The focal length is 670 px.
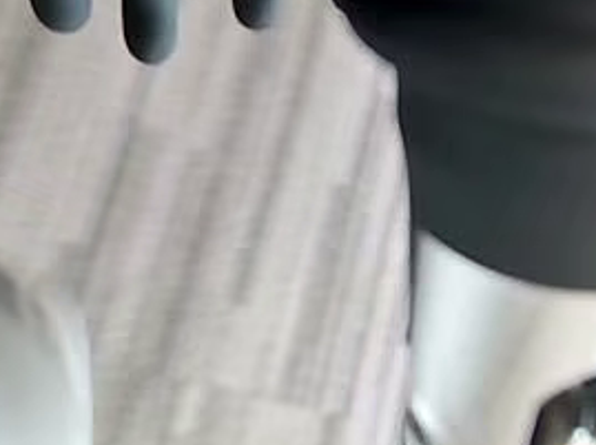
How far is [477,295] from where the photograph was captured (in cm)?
7.7

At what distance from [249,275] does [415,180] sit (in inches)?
28.83

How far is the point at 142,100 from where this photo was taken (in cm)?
69.6

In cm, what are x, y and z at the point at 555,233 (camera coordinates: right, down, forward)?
(2.4, 0.1, 6.8)

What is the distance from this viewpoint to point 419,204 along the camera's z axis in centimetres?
7.8

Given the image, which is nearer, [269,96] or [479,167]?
[479,167]

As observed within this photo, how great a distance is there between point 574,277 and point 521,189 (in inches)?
0.40

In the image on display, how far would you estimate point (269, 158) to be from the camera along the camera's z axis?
0.814m

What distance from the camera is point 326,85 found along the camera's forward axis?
0.868m

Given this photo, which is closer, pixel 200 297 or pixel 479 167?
pixel 479 167

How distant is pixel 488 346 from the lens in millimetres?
79

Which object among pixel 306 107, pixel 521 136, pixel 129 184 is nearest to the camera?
pixel 521 136

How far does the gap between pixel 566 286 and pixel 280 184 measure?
759 mm

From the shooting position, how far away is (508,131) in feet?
0.213

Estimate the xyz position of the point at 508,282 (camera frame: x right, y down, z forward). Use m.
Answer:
(0.021, 0.006, 0.074)

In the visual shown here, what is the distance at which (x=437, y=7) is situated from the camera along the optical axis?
0.063 meters

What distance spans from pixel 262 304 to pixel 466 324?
0.745m

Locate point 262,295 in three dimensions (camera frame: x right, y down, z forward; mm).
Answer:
(-44, 85, 817)

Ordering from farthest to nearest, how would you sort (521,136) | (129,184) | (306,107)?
(306,107)
(129,184)
(521,136)

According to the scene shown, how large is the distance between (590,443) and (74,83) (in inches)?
24.98

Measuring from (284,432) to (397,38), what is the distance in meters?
0.832

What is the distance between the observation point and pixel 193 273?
0.753 m

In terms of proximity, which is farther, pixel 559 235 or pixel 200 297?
pixel 200 297
